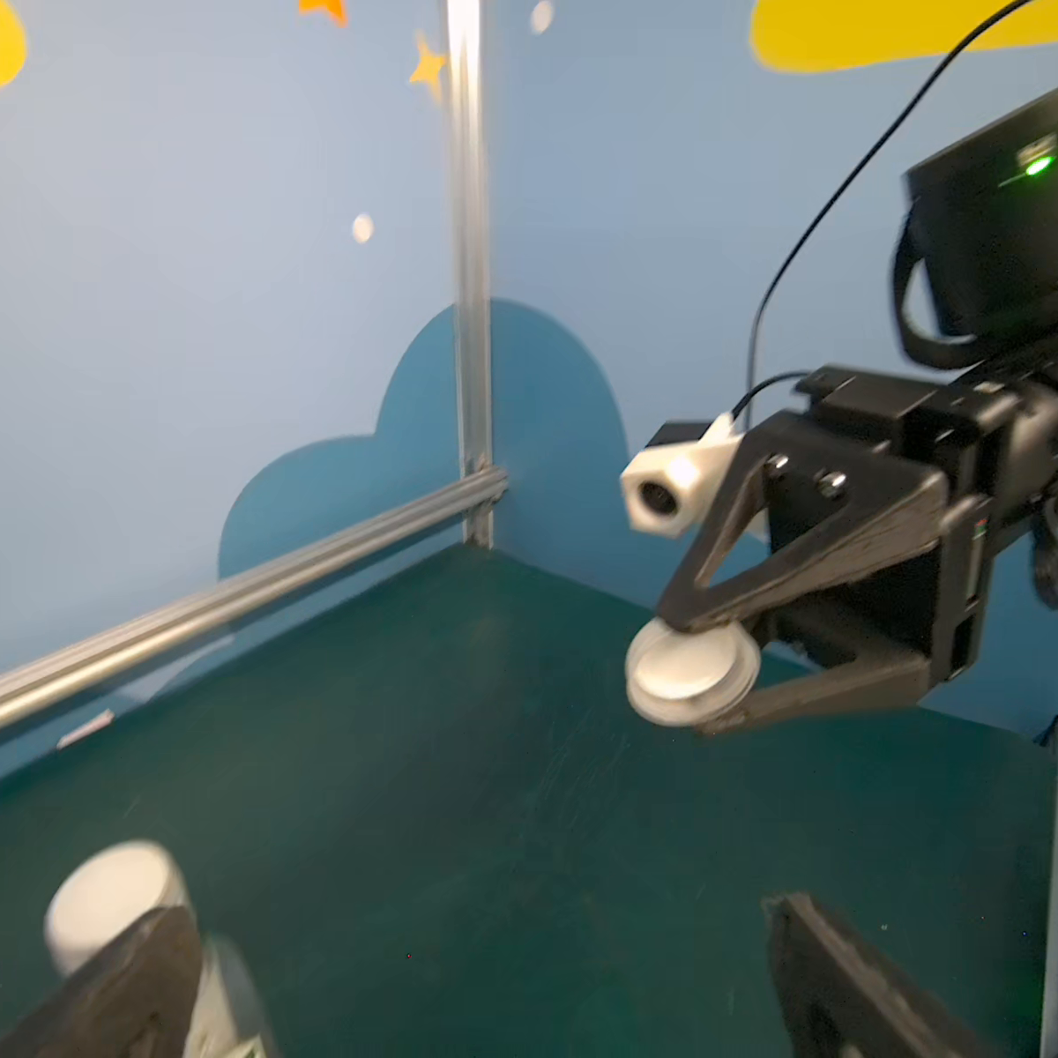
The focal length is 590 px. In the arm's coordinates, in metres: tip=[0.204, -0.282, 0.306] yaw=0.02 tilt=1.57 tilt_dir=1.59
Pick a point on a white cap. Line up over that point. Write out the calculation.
White cap: at (129, 879)
Going straight down, the gripper lands: below the image
Offset right in the image ≈ -0.126 m
Offset up in the image ≈ 0.078 m
Image right, in the arm's axes = (cos(yaw), sin(yaw)) = (cos(0.02), sin(0.02)) = (1.000, 0.020)
Image up, in the arm's axes = (-sin(yaw), cos(yaw)) = (-0.020, 1.000)
Move = offset right * image right + offset up * image up = -0.126 * (1.000, 0.020) + 0.078 * (-0.020, 1.000) = (-0.128, 0.075) m
New position = tip + move = (0.204, -0.282) + (-0.128, 0.075) = (0.076, -0.207) m
Distance to move = sqrt((-0.128)^2 + 0.075^2) = 0.148 m
Already lined up (within 0.02 m)? 0.148 >= 0.02, so no
